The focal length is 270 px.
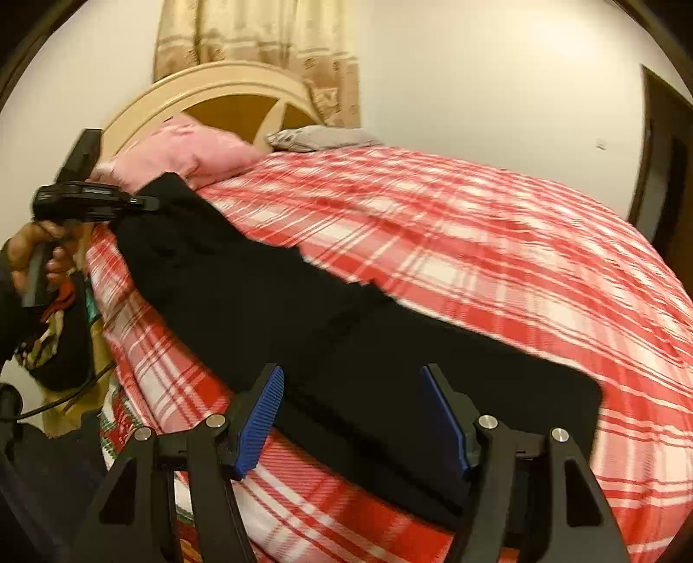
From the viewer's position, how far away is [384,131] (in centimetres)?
205.2

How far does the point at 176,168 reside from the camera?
1.786 feet

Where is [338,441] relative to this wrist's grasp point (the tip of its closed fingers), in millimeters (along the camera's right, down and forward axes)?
(-9, 58, 28)

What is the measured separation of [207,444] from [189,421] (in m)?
0.167

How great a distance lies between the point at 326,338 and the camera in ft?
0.725

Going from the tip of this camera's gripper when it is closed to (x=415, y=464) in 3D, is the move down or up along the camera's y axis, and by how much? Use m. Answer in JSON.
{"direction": "down", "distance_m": 0.066}

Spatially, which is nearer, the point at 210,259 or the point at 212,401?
the point at 212,401

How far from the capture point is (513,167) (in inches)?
66.92

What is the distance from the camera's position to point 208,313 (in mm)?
247

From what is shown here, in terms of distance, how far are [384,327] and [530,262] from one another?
0.286 metres

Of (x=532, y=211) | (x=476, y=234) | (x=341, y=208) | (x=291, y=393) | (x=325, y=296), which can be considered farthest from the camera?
(x=532, y=211)

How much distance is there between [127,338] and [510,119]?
8.190 ft

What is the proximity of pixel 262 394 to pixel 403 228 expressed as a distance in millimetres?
374

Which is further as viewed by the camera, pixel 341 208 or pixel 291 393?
pixel 341 208

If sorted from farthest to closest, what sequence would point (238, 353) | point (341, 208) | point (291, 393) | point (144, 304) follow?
point (341, 208), point (144, 304), point (238, 353), point (291, 393)

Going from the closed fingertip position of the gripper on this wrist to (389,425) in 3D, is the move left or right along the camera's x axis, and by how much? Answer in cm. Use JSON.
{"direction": "right", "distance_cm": 2.5}

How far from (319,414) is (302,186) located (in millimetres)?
591

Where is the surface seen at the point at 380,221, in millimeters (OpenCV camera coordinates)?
(52, -128, 430)

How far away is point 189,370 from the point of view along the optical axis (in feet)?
0.716

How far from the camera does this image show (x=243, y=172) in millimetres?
828

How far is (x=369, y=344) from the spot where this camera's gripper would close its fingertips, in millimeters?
85

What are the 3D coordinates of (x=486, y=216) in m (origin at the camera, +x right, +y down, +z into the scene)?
(0.292, -0.172, 0.493)

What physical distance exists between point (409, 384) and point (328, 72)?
1900mm

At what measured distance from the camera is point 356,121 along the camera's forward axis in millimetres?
1690

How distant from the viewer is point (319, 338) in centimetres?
22.0

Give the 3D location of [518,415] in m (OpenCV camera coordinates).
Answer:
(0.123, 0.085, 0.151)

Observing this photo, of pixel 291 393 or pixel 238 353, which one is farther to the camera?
pixel 238 353
